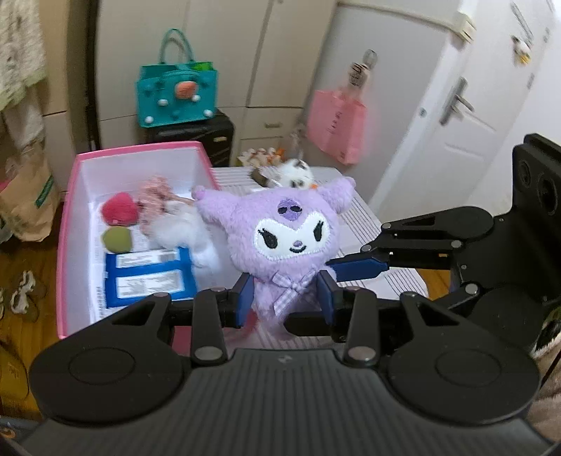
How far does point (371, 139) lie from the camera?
100.5 centimetres

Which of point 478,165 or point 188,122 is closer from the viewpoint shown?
point 188,122

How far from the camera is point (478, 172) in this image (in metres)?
1.27

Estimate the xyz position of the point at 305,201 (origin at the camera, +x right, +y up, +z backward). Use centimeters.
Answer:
(1.5, 1.0, -17.2)

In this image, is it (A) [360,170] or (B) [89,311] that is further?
(A) [360,170]

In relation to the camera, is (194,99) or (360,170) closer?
(194,99)

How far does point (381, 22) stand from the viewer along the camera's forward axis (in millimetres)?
816

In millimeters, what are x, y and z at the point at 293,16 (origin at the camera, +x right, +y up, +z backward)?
(48, 905, -934)

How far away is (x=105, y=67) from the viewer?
0.69m

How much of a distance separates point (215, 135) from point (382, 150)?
662mm

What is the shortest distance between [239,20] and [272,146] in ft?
2.47

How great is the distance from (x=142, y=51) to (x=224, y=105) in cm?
48.1

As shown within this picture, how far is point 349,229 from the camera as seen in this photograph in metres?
0.51

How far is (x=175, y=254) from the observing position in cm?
33.3

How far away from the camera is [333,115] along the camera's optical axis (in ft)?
3.56

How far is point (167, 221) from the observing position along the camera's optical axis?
1.022ft

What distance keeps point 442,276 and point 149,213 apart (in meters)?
1.68
